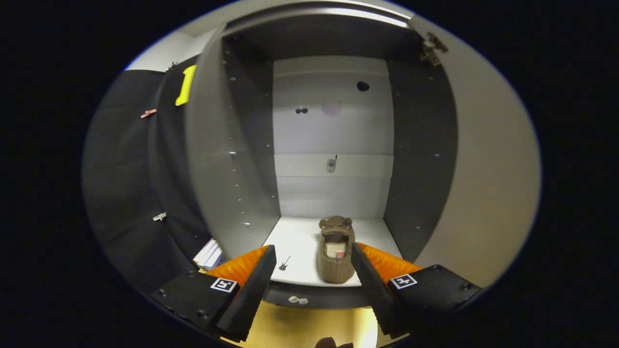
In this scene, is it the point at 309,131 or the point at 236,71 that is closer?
the point at 236,71

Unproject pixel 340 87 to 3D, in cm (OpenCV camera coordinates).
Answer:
(7.9, -31.0, 38.4)

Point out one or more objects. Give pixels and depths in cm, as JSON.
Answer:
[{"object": "shoe cabinet", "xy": [416, 159], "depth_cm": 28.2}, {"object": "white bottom shelf", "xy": [295, 241], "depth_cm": 39.1}, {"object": "brown fuzzy slipper", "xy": [335, 252], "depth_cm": 33.0}, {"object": "pale back panel", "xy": [333, 135], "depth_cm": 42.9}]

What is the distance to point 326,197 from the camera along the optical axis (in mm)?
486

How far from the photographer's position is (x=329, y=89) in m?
0.389

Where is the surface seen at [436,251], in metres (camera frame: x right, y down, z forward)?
(0.201, 0.133, 0.173)

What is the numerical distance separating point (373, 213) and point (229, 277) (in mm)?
481

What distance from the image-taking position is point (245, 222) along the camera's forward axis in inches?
12.00

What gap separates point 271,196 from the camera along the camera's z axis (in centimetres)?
44.3

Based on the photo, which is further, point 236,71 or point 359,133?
point 359,133

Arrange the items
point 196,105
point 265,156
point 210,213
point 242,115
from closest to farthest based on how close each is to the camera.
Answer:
point 196,105
point 210,213
point 242,115
point 265,156

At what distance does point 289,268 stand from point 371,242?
0.219 meters

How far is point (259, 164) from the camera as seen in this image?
0.371 m

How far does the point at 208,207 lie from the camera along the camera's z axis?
0.199 m

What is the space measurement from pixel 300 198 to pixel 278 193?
7.3 cm

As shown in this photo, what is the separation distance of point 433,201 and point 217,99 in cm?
41.3

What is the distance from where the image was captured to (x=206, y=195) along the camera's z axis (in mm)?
196

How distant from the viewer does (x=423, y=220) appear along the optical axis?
23.7cm
